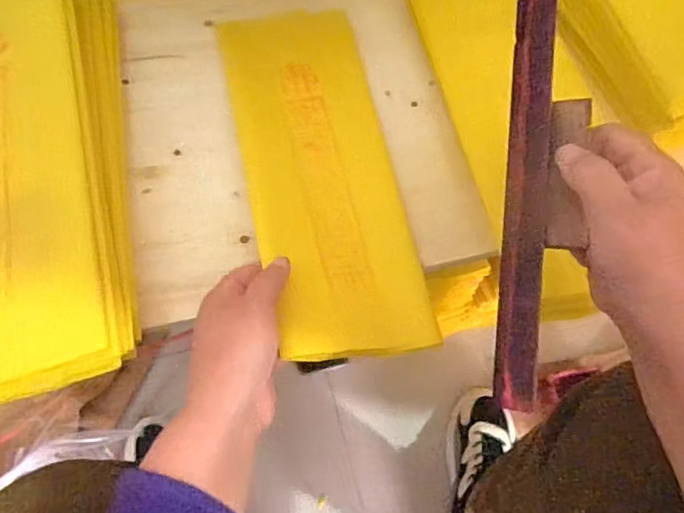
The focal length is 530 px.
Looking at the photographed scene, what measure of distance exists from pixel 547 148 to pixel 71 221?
310mm

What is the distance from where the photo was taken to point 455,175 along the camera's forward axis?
473mm

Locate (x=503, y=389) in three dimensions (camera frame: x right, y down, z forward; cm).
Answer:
(8.6, 7.1, 28.6)

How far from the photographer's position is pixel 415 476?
2.458 feet

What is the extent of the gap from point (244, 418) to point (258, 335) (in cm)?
4.8

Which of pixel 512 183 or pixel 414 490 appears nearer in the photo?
pixel 512 183

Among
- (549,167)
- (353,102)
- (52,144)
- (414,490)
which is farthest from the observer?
(414,490)

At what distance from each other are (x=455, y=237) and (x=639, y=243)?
0.18 meters

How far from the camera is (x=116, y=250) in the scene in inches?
15.18

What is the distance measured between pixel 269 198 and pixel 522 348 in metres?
0.23

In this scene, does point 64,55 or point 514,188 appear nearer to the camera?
point 514,188

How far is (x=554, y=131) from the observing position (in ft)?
1.00

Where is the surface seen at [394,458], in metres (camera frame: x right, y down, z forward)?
(0.075, 0.286, 0.761)

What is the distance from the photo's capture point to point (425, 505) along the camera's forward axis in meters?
0.73

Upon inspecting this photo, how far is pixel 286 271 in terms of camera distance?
358 millimetres

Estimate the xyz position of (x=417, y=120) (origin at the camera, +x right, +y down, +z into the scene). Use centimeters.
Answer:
(7.1, -13.0, 50.0)

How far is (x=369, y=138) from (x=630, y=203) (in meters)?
0.25

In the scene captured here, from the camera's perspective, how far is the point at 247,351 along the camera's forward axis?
31.1 cm

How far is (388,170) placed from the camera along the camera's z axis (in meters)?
0.47

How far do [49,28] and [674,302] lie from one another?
0.50 m

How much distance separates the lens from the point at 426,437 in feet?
2.52

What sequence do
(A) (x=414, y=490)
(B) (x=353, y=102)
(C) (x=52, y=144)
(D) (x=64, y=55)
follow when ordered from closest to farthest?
(C) (x=52, y=144)
(D) (x=64, y=55)
(B) (x=353, y=102)
(A) (x=414, y=490)

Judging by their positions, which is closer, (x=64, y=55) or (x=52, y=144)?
(x=52, y=144)
